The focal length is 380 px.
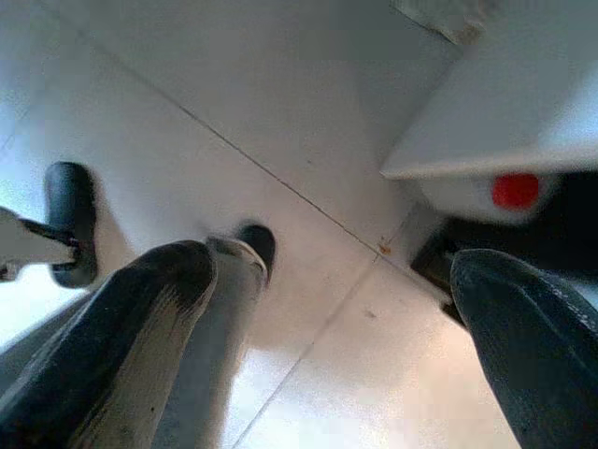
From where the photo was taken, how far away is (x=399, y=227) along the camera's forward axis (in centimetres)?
60.5

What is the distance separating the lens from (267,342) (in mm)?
626

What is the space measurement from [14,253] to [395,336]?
551 millimetres

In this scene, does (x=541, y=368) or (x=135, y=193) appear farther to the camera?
(x=135, y=193)

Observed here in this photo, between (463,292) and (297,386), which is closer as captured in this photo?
(463,292)

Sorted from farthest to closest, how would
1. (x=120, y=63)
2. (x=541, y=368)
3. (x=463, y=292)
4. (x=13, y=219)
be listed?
1. (x=120, y=63)
2. (x=13, y=219)
3. (x=463, y=292)
4. (x=541, y=368)

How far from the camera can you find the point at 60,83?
55.1cm

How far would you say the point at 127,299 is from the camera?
2.60 inches

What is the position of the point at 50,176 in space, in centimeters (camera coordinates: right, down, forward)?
(-37.3, -6.9, 56.4)

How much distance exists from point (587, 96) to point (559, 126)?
0.02m

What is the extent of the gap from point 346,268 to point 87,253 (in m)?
0.40

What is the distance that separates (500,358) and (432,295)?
584 millimetres

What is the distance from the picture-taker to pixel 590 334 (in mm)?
61

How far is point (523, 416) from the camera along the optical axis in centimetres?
7.3

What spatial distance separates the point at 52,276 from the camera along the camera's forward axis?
556mm

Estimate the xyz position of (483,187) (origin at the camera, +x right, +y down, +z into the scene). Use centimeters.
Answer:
(19.2, -3.6, 38.7)

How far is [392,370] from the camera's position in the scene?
0.64 meters

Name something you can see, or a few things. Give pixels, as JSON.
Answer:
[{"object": "white panel", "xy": [485, 112]}]
